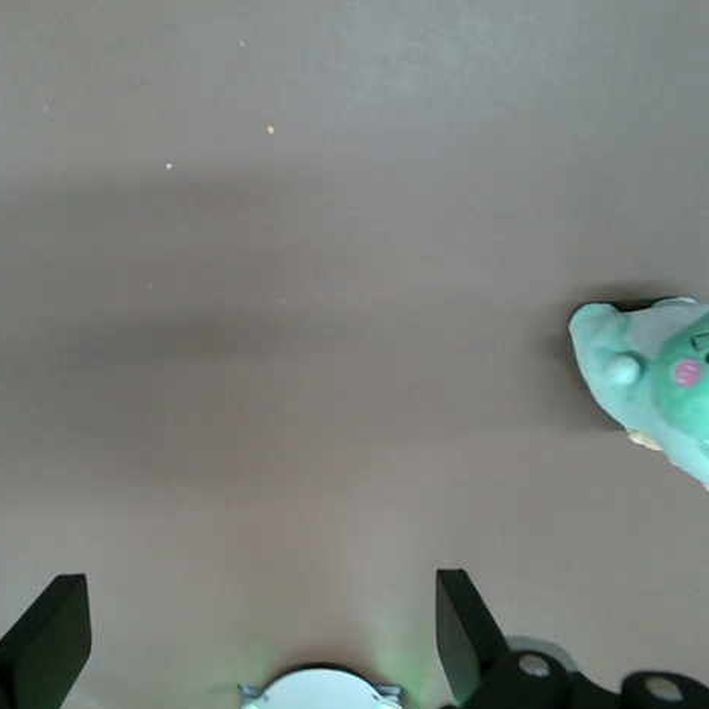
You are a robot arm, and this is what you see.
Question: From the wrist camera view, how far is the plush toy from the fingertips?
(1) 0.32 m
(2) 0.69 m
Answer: (1) 0.32 m

